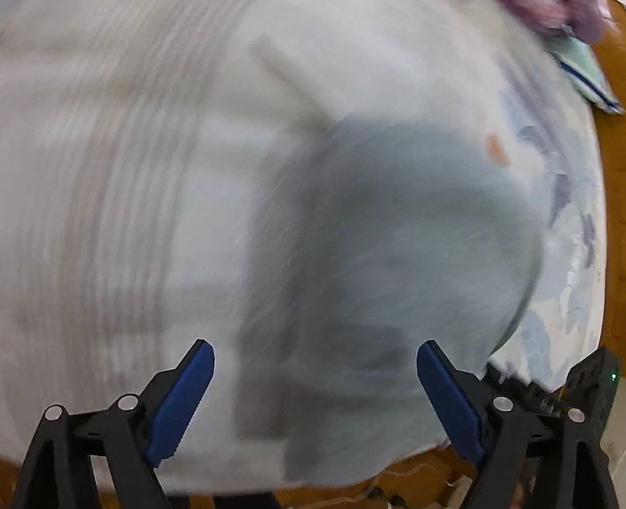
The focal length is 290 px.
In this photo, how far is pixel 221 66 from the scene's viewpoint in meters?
0.150

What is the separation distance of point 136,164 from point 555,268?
0.539 meters

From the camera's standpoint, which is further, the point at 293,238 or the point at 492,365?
the point at 492,365

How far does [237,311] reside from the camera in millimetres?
161

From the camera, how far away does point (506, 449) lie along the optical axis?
47 millimetres

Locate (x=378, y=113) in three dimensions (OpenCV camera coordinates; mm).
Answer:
(49, -107, 197)

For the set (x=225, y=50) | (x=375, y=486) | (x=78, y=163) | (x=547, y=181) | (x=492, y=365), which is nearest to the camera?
(x=78, y=163)

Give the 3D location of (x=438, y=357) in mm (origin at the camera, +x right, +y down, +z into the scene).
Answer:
(47, 38, 97)

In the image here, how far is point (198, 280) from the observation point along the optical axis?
152 mm

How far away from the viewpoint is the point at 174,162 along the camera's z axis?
14.5 centimetres

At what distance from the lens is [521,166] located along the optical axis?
11.50 inches

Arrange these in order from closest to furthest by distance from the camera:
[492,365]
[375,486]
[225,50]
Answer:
[225,50] → [492,365] → [375,486]

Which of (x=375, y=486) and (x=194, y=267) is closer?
(x=194, y=267)

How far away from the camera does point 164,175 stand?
0.470 ft

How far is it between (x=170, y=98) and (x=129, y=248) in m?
0.091

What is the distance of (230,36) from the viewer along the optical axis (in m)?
0.150

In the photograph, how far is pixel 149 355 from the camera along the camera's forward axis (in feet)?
0.468

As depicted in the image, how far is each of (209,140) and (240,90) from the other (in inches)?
1.52

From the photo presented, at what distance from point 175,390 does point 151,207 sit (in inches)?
4.12

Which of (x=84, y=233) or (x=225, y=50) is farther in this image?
(x=225, y=50)

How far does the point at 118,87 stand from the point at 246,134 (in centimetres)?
9.3

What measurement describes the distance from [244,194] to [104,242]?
0.086 metres

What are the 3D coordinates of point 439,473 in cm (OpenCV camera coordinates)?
(66.2, 113.7, 108.9)
